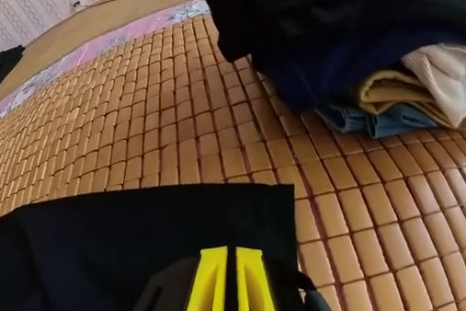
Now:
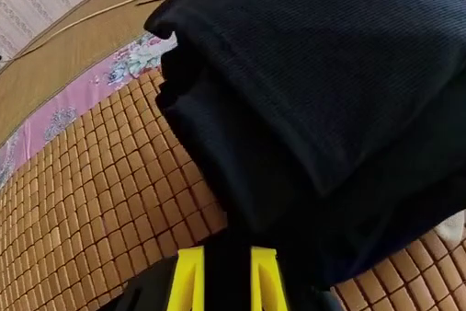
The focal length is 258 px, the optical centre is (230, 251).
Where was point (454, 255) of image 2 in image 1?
[464, 173]
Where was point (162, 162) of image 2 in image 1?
[189, 64]
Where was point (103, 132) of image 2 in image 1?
[148, 47]
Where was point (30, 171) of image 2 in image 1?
[74, 73]
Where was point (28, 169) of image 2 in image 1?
[73, 72]
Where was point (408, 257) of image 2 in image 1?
[410, 156]
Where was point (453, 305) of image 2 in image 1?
[464, 218]
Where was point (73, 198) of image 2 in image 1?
[103, 88]
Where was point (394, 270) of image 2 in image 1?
[393, 162]
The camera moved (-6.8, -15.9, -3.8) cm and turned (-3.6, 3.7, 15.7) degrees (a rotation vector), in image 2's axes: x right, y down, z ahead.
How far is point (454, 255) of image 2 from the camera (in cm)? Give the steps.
Same point in image 1: (464, 173)
Lens distortion: too large to triangulate
Estimated depth ≈ 23.9 cm
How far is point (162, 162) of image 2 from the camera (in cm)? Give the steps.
Same point in image 1: (189, 64)
Lens distortion: too large to triangulate
Estimated depth ≈ 36.7 cm
